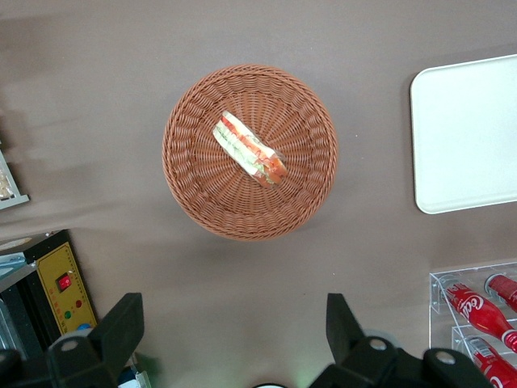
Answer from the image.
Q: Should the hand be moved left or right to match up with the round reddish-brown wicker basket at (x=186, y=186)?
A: left
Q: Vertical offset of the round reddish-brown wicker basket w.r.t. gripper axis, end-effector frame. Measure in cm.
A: 0.8 up
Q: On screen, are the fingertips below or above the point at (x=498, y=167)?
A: below
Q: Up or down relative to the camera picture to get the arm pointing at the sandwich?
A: up
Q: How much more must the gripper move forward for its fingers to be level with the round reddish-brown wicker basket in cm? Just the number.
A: 39.9
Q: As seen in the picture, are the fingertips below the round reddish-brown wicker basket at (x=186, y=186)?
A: yes
